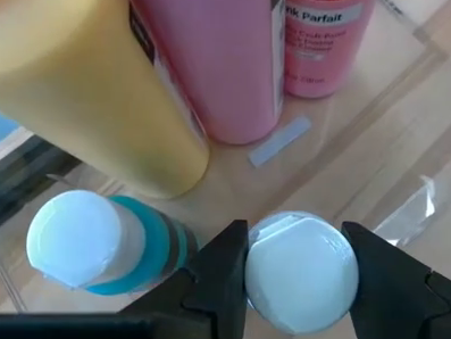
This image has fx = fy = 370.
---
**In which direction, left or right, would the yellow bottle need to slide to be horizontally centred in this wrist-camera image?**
right

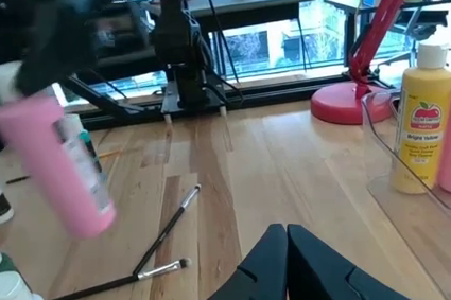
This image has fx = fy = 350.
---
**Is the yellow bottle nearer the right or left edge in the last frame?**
right

